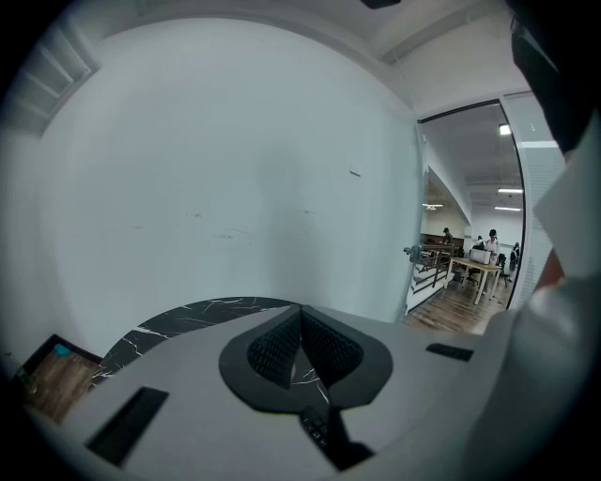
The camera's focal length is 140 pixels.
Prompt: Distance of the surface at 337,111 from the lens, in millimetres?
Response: 665 mm

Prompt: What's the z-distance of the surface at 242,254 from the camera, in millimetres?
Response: 599 mm

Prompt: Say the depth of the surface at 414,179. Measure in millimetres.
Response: 1080 mm

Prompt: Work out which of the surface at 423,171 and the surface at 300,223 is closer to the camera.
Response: the surface at 300,223

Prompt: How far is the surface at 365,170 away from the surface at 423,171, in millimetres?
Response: 932 mm

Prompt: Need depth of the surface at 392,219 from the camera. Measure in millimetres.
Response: 981 mm

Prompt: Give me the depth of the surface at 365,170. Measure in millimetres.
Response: 805 mm

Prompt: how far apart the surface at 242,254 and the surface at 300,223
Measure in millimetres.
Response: 308 mm

